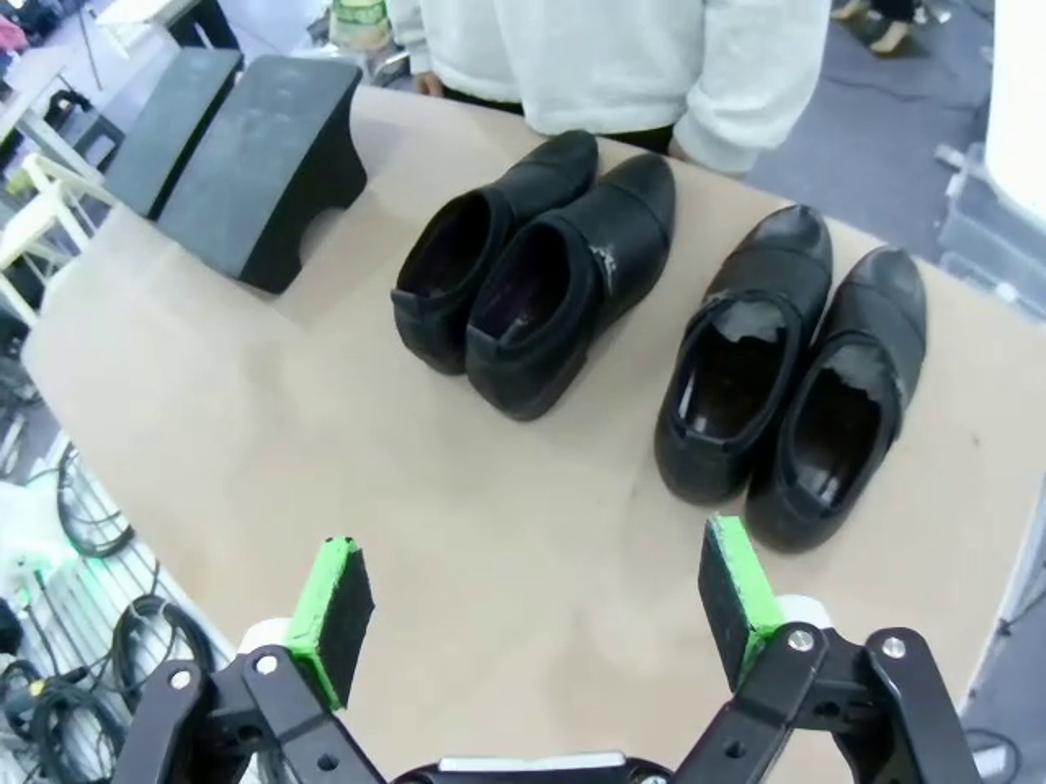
[request] The glossy black shoe @ (844, 415) would vanish from the frame earliest under a pan in which direction, right or left?
[reply] left
[request] Pushed sideways the long way to the frame's border, which border does the glossy black shoe @ (844, 415) hit, right or left?
[reply] left
